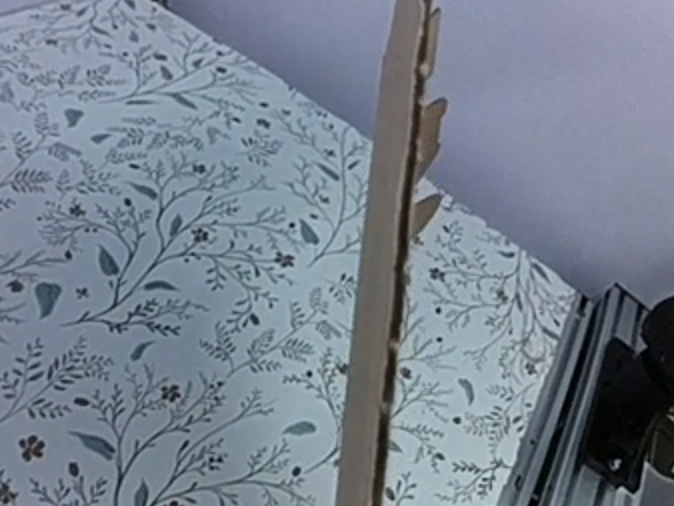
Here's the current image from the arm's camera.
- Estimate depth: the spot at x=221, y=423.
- 44.5 centimetres
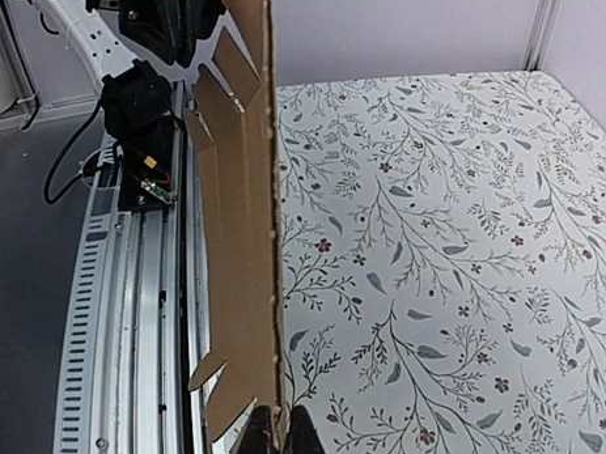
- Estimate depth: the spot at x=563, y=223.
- 54.4 centimetres
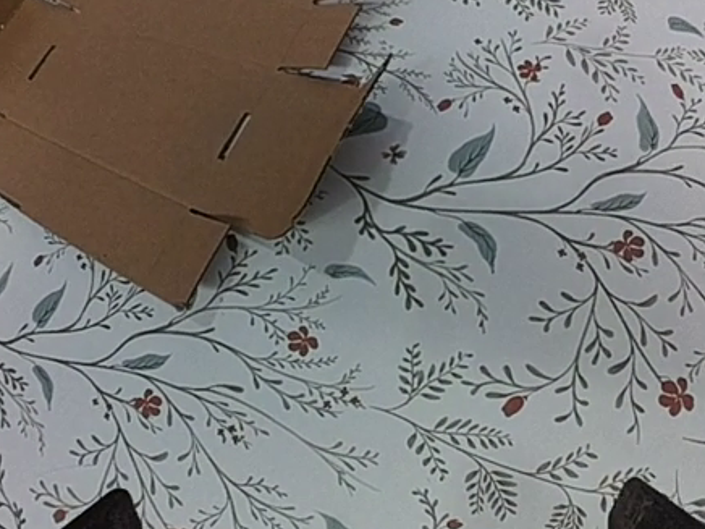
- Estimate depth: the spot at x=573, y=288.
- 24.3 centimetres
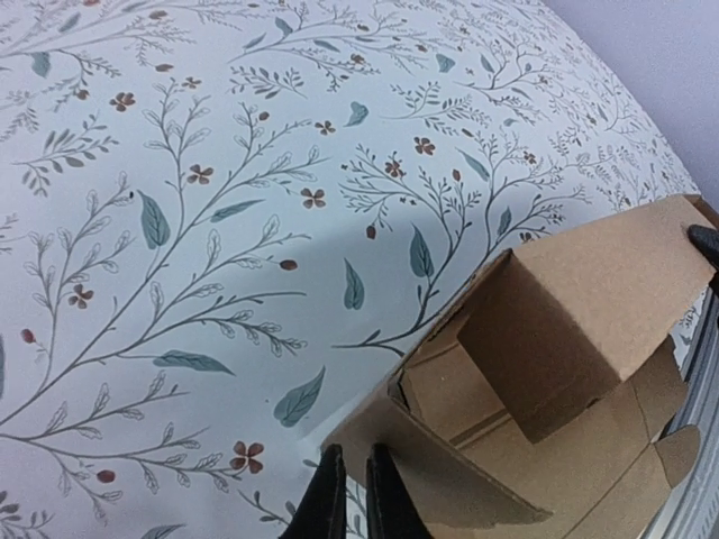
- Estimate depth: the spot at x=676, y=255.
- 12.1 centimetres
